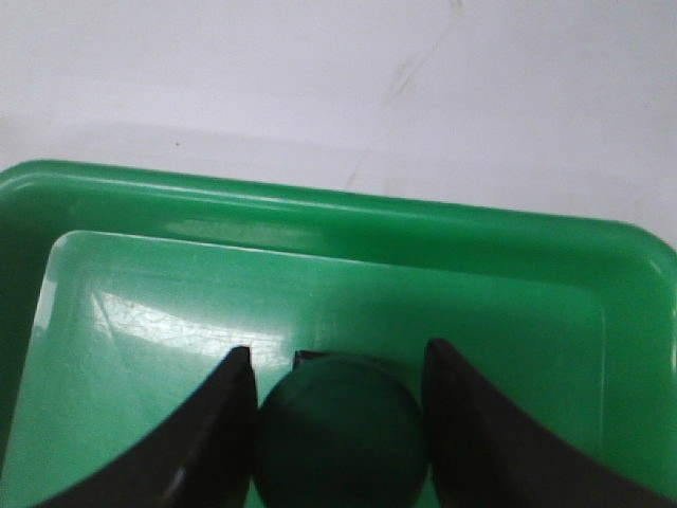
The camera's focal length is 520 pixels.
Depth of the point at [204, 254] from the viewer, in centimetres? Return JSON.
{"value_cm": 19.7}
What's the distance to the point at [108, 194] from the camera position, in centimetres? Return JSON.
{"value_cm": 17.5}
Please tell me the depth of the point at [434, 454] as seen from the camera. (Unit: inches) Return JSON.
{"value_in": 4.1}
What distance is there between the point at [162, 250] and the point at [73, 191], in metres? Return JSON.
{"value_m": 0.037}
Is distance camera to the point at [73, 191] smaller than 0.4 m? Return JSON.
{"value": true}
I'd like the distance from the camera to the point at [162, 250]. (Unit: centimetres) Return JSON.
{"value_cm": 19.7}
